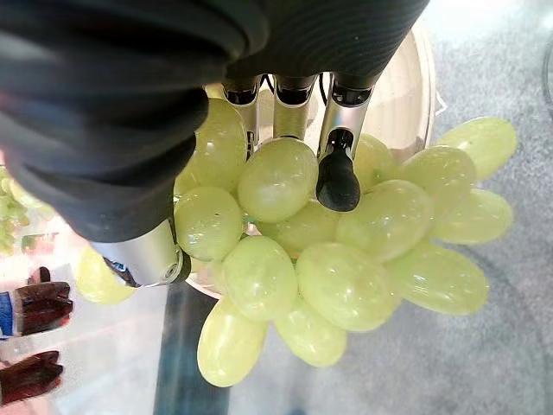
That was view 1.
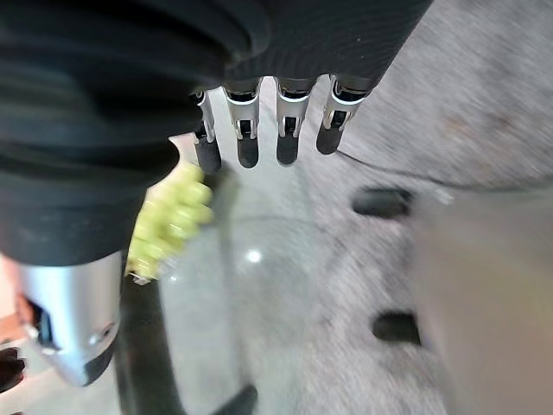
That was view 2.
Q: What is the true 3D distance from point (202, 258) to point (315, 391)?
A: roughly 462 millimetres
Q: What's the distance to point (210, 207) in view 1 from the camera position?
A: roughly 91 millimetres
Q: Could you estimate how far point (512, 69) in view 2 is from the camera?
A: roughly 545 millimetres
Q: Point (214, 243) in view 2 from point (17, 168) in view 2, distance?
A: roughly 725 millimetres
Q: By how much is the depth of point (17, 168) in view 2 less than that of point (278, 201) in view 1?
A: 49 millimetres
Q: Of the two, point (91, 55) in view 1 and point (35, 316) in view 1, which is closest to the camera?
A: point (91, 55) in view 1
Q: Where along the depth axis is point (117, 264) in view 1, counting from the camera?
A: roughly 75 millimetres
